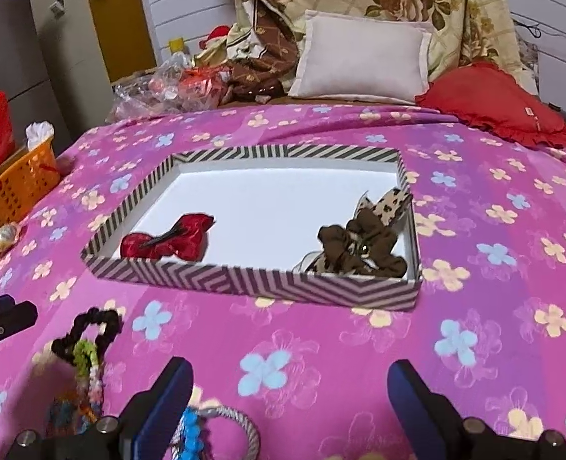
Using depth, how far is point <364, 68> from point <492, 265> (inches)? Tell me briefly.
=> Roughly 29.0 inches.
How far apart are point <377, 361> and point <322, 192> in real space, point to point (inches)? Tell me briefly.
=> Roughly 8.5 inches.
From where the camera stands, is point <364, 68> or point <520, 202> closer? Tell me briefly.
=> Point <520, 202> is in front.
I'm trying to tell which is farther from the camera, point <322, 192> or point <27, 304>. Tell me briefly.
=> point <322, 192>
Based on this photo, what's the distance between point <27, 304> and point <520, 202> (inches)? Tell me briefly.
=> That's roughly 20.8 inches.
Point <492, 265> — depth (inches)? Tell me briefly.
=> Maybe 9.6 inches.
